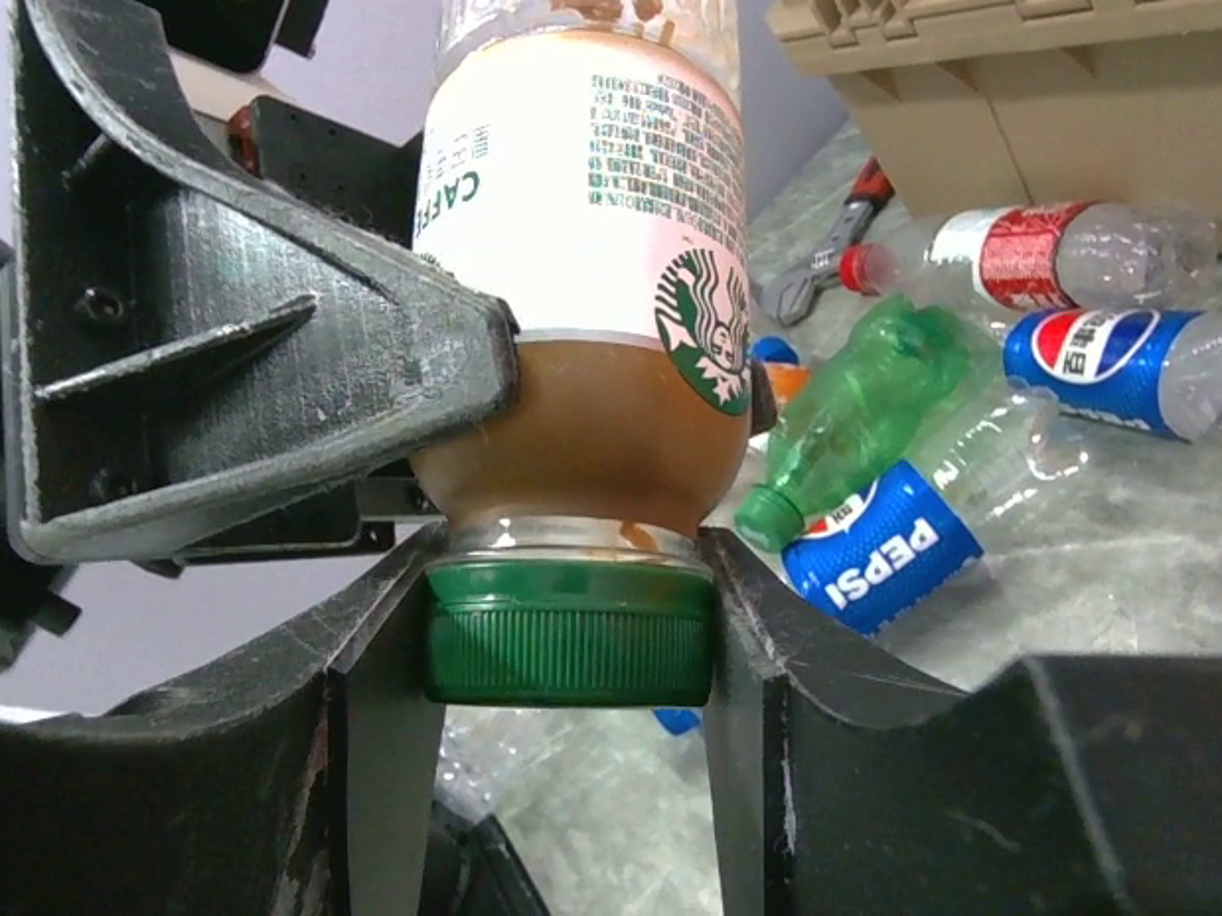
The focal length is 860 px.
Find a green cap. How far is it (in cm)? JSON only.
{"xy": [561, 630], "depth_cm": 10.4}
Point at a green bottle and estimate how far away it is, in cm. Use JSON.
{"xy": [911, 364], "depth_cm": 42.9}
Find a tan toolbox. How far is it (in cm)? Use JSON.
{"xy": [1213, 87], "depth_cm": 35.0}
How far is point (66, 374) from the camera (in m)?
0.128
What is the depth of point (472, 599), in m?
0.107
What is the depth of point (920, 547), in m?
0.374
